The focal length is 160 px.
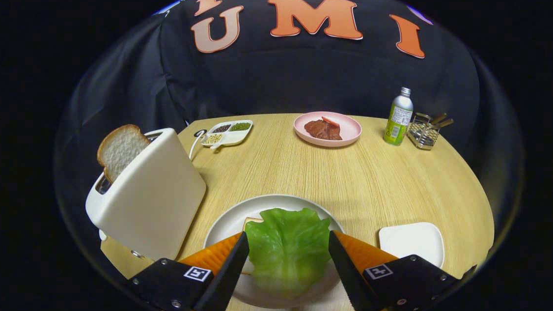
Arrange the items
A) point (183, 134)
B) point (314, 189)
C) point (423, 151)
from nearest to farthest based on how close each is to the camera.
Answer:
point (314, 189), point (423, 151), point (183, 134)

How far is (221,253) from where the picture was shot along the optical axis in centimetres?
9.5

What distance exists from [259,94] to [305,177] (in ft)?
1.814

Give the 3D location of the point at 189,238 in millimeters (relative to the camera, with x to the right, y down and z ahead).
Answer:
(-155, 159, 214)

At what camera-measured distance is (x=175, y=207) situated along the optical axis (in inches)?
8.03

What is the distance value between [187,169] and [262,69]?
1.937 ft

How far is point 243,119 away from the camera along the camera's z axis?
62.9 cm

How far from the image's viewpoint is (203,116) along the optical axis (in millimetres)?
900

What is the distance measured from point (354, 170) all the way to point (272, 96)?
21.25 inches

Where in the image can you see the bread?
(257,220)

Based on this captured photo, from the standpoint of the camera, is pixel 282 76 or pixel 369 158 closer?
pixel 369 158

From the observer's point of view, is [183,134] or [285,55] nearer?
[285,55]

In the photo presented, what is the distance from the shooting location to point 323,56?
1.643 ft

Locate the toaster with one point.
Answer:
[149,192]

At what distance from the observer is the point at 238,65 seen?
2.035ft

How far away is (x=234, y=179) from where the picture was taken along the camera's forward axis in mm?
336

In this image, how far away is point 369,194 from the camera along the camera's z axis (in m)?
0.259

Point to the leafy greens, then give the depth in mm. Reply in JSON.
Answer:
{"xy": [289, 249], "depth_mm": 154}

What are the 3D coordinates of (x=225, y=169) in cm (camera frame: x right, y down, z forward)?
(-12.3, 3.6, 37.1)

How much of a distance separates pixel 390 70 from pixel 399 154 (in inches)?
16.83
